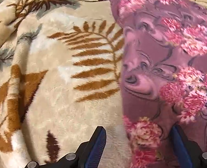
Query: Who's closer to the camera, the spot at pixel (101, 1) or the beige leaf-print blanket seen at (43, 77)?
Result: beige leaf-print blanket seen at (43, 77)
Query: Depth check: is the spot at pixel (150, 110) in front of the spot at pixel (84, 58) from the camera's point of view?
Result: Yes
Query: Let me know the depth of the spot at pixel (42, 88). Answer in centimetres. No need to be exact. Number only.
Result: 20
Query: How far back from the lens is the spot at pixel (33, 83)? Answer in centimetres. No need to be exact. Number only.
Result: 20
